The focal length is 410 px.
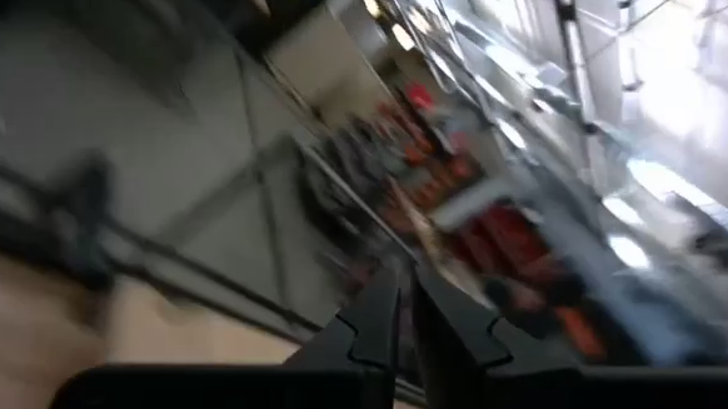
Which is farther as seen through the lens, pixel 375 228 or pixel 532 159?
pixel 532 159

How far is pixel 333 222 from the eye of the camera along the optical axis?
3.596 metres

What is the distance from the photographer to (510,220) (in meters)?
4.562

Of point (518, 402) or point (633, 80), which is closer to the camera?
point (518, 402)

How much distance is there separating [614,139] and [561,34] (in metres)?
1.345

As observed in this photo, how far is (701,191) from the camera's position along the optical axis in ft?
10.844

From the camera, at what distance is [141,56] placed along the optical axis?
2.502 m

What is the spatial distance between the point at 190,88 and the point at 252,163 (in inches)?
26.10

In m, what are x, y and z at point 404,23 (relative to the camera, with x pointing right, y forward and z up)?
(0.476, 4.778, 2.120)

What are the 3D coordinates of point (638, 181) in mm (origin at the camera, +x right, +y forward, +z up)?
(2684, 3905, 220)

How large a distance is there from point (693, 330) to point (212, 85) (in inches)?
196.32

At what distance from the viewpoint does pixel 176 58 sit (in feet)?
8.189

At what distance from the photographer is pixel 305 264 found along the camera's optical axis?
278.1cm

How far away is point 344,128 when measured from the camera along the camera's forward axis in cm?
374.8

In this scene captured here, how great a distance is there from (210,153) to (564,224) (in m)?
3.711

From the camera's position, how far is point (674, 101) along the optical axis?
315.6cm

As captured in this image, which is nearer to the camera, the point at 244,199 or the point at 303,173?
the point at 244,199

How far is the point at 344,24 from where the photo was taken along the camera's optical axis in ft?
15.721

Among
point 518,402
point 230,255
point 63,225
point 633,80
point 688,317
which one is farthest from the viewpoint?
point 688,317

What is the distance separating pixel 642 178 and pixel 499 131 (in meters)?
1.510

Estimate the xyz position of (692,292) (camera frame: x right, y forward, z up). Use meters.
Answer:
(3.273, 3.934, -0.873)

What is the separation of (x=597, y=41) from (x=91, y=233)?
4175mm

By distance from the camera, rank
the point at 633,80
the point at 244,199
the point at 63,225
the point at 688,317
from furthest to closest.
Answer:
the point at 688,317, the point at 633,80, the point at 244,199, the point at 63,225
